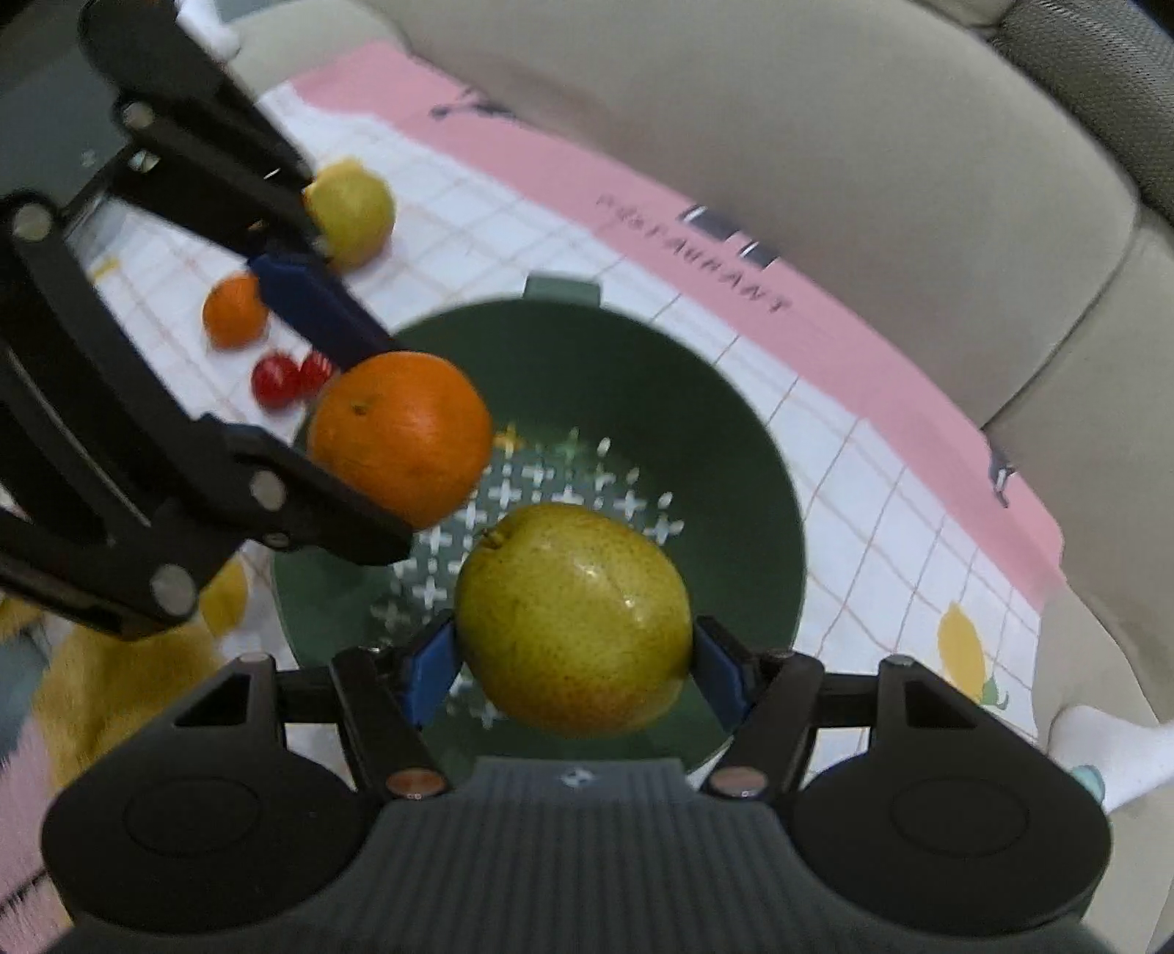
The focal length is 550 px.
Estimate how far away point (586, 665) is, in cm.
11.2
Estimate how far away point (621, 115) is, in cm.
41.1
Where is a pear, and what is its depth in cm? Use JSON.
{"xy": [572, 610], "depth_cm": 11.5}
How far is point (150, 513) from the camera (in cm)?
6.0
